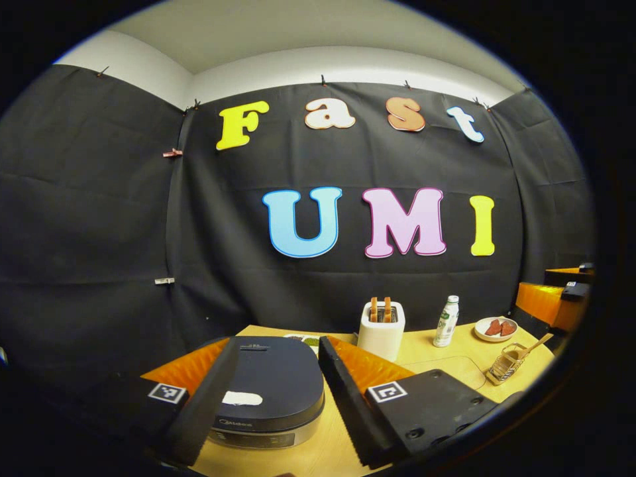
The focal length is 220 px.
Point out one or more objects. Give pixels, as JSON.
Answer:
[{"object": "wooden spoon", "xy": [532, 346]}, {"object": "wire chopstick holder", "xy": [505, 365]}, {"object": "dark rice cooker", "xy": [271, 383]}]

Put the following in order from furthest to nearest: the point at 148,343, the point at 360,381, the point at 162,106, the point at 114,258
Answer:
the point at 162,106 > the point at 148,343 > the point at 114,258 > the point at 360,381

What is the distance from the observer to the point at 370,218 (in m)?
0.862

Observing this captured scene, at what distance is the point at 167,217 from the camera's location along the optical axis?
2.880 ft

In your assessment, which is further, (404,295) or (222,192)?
(222,192)

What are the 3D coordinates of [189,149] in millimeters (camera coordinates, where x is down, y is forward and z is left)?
(-584, 931, 694)

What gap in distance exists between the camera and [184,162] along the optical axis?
92.8cm

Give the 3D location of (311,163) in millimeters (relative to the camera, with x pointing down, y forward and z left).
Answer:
(-384, 903, 17)

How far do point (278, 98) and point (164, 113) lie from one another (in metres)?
0.674

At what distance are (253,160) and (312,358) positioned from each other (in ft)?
3.043

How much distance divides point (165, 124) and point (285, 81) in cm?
76.3

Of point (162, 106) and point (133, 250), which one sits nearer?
point (133, 250)

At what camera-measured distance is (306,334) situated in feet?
2.708

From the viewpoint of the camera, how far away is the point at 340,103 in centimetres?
89.3

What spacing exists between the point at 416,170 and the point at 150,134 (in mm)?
1313

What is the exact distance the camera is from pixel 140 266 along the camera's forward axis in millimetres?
693

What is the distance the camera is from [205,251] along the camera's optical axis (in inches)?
35.50

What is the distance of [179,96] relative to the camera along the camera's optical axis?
0.932 m
